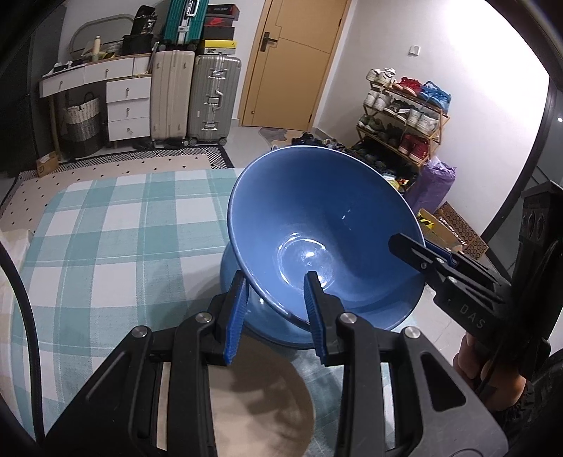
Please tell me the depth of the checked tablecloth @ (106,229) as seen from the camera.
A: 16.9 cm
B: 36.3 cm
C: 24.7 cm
B
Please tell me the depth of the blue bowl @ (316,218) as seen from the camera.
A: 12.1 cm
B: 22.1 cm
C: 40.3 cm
B
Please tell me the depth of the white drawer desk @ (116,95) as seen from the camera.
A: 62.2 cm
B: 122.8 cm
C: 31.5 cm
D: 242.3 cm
B
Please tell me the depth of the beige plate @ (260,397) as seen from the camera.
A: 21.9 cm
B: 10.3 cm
A
